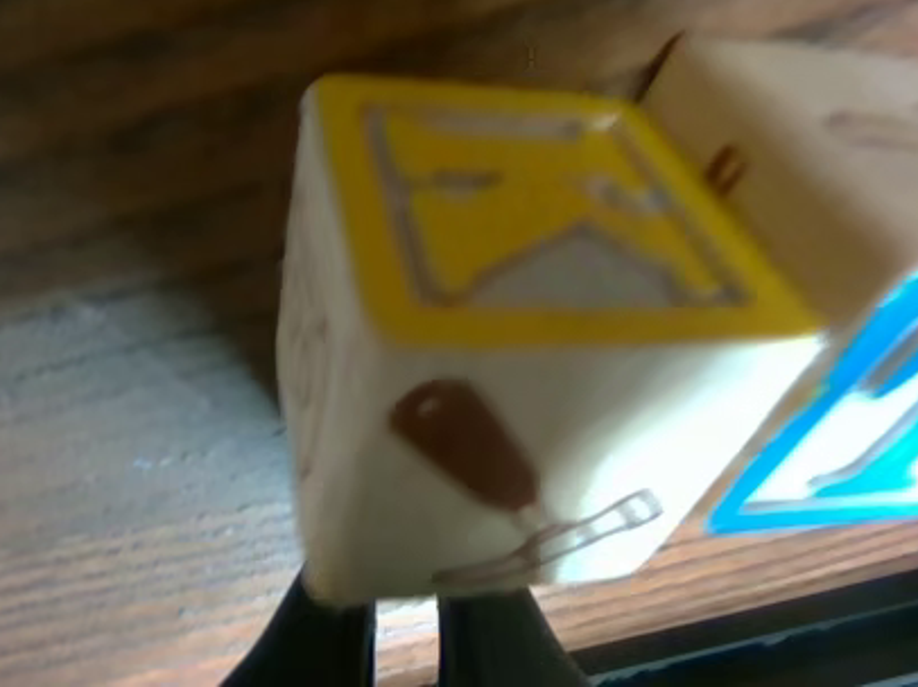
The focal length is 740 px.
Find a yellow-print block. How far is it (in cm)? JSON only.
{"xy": [509, 326], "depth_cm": 4.2}
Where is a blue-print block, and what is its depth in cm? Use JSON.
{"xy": [905, 405], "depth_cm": 5.2}
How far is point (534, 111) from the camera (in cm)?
6.0
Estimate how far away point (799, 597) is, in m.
0.165
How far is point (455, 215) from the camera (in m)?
0.049
